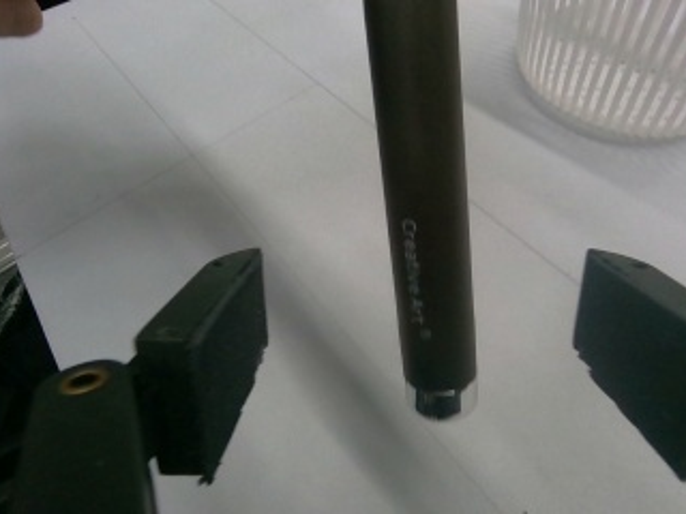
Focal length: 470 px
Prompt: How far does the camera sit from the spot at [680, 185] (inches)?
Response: About 8.6 inches

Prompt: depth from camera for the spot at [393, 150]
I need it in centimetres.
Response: About 9.5 centimetres

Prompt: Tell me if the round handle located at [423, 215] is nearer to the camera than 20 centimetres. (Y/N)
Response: Y

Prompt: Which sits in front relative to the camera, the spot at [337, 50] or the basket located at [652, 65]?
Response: The basket located at [652, 65]

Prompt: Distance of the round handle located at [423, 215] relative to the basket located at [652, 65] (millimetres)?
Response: About 176 millimetres

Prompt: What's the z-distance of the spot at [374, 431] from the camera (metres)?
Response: About 0.180 metres

